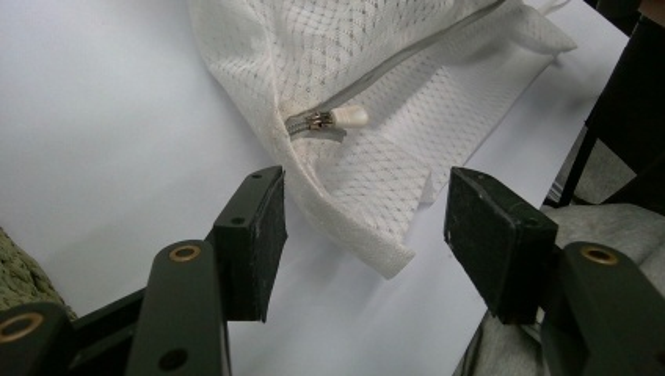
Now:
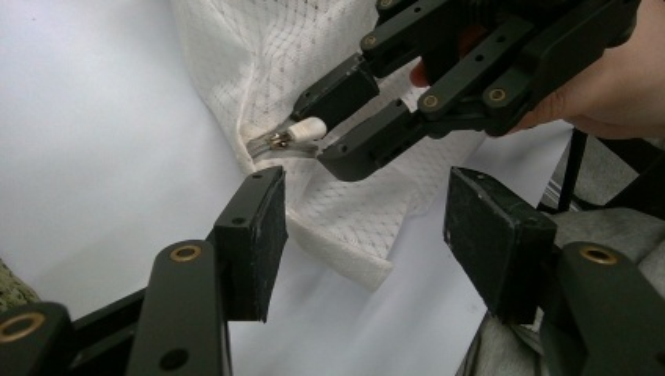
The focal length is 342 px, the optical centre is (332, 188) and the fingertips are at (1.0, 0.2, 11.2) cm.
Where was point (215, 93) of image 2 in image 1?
[223, 66]
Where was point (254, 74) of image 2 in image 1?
[273, 50]
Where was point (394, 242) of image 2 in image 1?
[407, 229]
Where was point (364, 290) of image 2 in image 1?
[382, 277]
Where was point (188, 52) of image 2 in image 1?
[198, 22]
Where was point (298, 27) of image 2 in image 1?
[321, 7]
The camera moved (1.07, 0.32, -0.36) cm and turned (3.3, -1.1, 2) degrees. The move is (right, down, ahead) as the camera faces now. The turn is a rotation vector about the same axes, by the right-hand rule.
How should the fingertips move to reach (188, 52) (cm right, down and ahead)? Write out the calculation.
Same point in image 1: (198, 22)
Lens distortion: small
With the camera's turn undone = (198, 22) rotated by (-3.3, 1.1, -2) degrees = (204, 51)
Disparity in x = 204 - 188 = 16 px
Pixels from centre = 204 - 332 = -128 px
Depth = (focal length · move right - pixels from centre · move ahead) / disparity = (342 · 1.07 - (-128) · (-0.36)) / 16 = (365.94 - 46.08) / 16 = 319.86 / 16 = 20.0 cm
Right of the camera = (x - centre x) · depth / focal length = (188 - 332) · 20.0 / 342 = -8.4 cm
Down from the camera = (y - centre y) · depth / focal length = (52 - 188) · 20.0 / 342 = -8.0 cm
From the fingertips = (right, down, depth) - fingertips = (-8.4, -8.0, 20.0) - (1.0, 0.2, 11.2) = (-9.4, -8.2, 8.8) cm
Between the fingers? no
